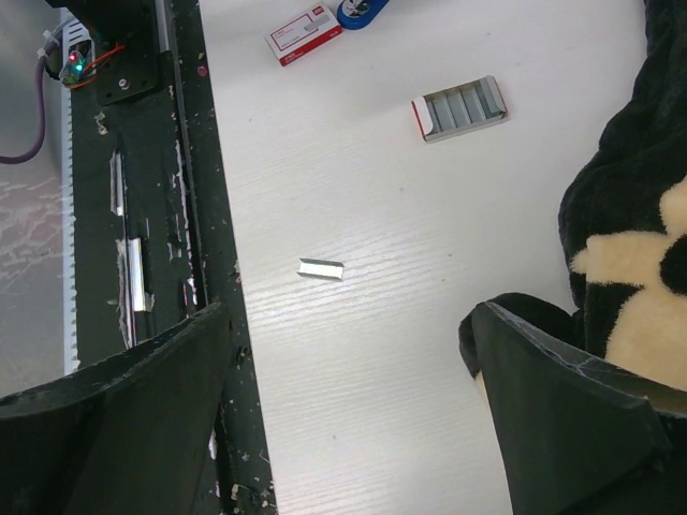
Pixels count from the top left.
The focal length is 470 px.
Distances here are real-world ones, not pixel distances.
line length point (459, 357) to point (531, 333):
23.4 cm
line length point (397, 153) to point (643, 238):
21.6 cm
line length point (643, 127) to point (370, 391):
26.1 cm
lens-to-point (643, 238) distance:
22.9 cm
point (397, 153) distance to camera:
40.0 cm
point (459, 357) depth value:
33.7 cm
